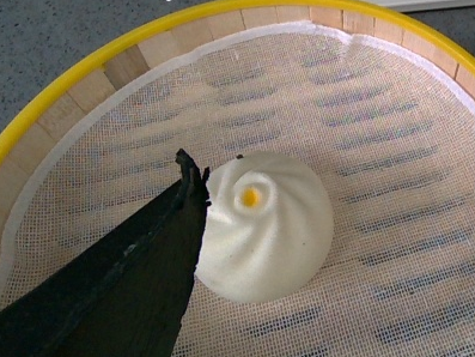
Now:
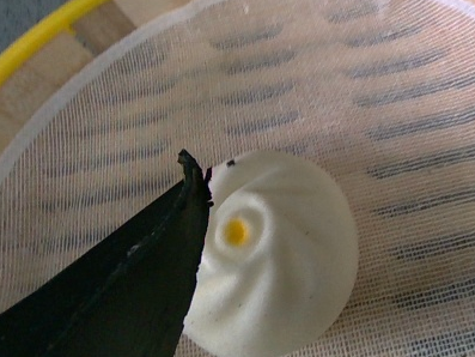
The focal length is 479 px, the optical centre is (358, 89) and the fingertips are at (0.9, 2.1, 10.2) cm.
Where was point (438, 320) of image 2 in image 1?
[393, 270]
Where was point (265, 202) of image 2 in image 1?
[269, 178]
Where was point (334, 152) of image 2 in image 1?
[310, 159]
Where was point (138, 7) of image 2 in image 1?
[154, 52]
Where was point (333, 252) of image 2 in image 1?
[318, 216]
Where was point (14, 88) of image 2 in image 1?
[56, 110]
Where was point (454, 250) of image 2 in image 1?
[402, 222]
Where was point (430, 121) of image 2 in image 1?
[380, 135]
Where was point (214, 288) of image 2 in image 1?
[234, 237]
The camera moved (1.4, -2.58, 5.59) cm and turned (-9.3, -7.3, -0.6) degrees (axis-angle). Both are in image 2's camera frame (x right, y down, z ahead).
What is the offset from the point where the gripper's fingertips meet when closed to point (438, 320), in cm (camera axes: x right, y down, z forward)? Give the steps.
In image 1: (393, 270)
Lens distortion: small
Corrected for the turn = (393, 270) rotated by (9.3, 7.3, 0.6) degrees = (451, 188)
Parallax in y = 188 - 320 = -132 px
Pixels from centre = 188 - 89 = 99 px
Depth = (focal length * move down - pixels from centre * move ahead) / parallax = (479 * (-2.58) - 99 * 5.59) / (-132) = (-1235.82 - 553.41) / (-132) = -1789.23 / (-132) = 13.6 cm
Right of the camera = (x - centre x) * depth / focal length = (438 - 358) * 13.6 / 479 = 2.3 cm
Down from the camera = (y - centre y) * depth / focal length = (320 - 89) * 13.6 / 479 = 6.6 cm
From the fingertips = (right, down, depth) - fingertips = (2.3, 6.6, 13.6) - (0.9, 2.1, 10.2) = (1.4, 4.5, 3.4) cm
Between the fingers? no
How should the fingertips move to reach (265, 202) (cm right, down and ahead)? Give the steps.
In image 1: (269, 178)
Lens distortion: small
Corrected for the turn = (269, 178) rotated by (9.3, 7.3, 0.6) degrees = (332, 98)
Parallax in y = 98 - 202 = -104 px
Pixels from centre = 98 - 89 = 9 px
Depth = (focal length * move down - pixels from centre * move ahead) / parallax = (479 * (-2.58) - 9 * 5.59) / (-104) = (-1235.82 - 50.31) / (-104) = -1286.13 / (-104) = 12.4 cm
Right of the camera = (x - centre x) * depth / focal length = (265 - 358) * 12.4 / 479 = -2.4 cm
Down from the camera = (y - centre y) * depth / focal length = (202 - 89) * 12.4 / 479 = 2.9 cm
From the fingertips = (right, down, depth) - fingertips = (-2.4, 2.9, 12.4) - (0.9, 2.1, 10.2) = (-3.3, 0.8, 2.2) cm
Between the fingers? no
